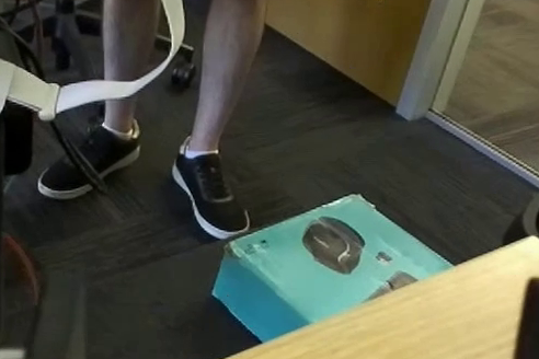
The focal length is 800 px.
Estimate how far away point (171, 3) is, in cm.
49.0
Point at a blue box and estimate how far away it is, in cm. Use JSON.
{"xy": [324, 262], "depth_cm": 66.9}
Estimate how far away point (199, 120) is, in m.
1.658
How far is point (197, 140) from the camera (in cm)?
168.2
